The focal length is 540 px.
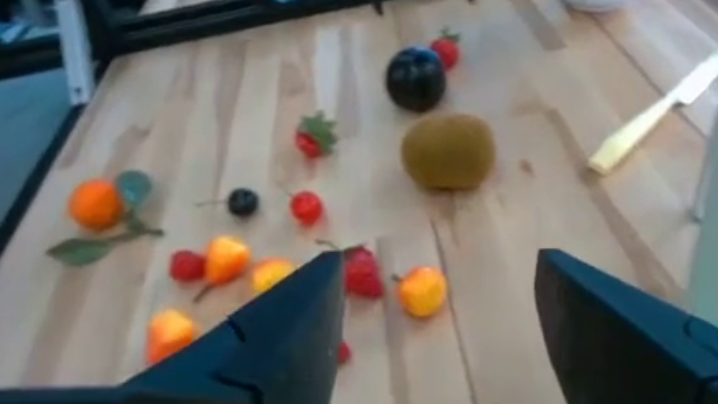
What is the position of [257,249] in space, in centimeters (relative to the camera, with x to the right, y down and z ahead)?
(-7.6, 3.5, 41.9)

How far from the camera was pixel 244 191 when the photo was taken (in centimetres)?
44.4

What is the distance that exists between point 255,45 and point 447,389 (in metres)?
0.51

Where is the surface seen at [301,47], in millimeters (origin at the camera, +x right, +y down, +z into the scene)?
(-67, -185, 648)

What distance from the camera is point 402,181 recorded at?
0.44m

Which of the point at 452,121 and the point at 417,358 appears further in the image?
the point at 452,121

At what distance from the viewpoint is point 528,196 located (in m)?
0.40

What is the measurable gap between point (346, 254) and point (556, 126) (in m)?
0.22

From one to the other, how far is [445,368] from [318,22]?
0.51m

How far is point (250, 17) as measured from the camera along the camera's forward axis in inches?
27.93

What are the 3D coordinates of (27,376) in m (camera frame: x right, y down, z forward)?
(-0.221, 0.117, 0.380)

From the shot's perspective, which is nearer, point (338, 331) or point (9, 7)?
point (338, 331)

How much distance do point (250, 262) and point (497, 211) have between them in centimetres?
18.7

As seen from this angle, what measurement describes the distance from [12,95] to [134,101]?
2.57 metres

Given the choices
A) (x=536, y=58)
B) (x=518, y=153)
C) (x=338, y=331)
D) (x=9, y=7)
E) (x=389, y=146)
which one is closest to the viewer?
(x=338, y=331)

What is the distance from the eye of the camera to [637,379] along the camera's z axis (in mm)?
69

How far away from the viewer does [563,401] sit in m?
0.29

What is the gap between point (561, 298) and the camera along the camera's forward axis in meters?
0.09

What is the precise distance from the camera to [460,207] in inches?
15.97

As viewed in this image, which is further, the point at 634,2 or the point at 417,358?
the point at 634,2

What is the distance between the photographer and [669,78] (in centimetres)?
46.2

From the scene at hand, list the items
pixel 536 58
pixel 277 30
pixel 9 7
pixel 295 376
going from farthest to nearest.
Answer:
1. pixel 9 7
2. pixel 277 30
3. pixel 536 58
4. pixel 295 376

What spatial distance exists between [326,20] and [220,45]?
138 mm
